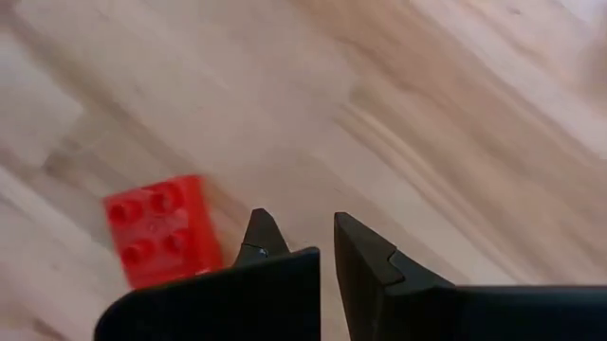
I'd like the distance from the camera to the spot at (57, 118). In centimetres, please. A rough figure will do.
I'd estimate 13 centimetres.
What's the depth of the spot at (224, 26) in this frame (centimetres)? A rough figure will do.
About 13 centimetres.
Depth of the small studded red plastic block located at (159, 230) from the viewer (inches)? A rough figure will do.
The small studded red plastic block located at (159, 230) sits about 5 inches away.
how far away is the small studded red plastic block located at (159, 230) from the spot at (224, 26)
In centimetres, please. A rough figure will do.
I'd say 9 centimetres.
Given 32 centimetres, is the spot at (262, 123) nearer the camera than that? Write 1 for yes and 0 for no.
1
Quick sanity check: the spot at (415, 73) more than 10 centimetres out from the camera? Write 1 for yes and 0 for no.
1
